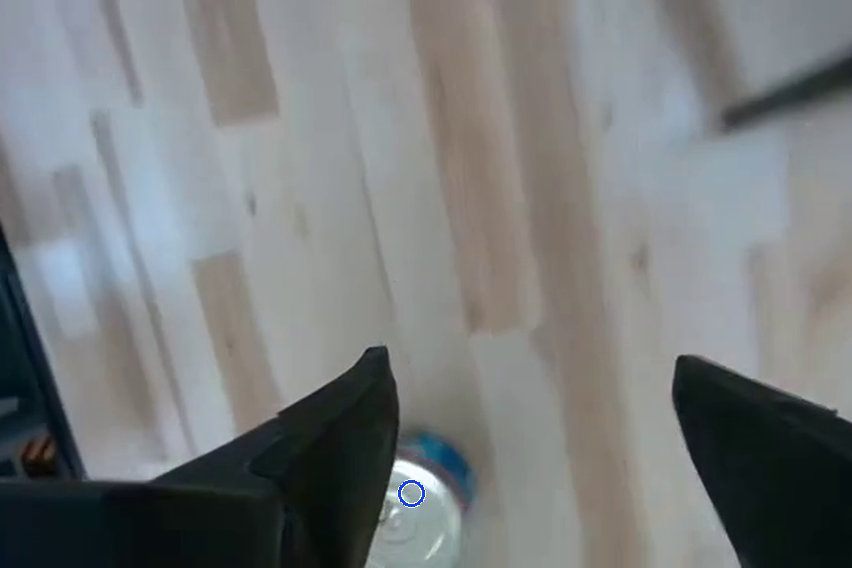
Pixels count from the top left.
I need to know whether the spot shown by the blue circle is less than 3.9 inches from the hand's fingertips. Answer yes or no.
no
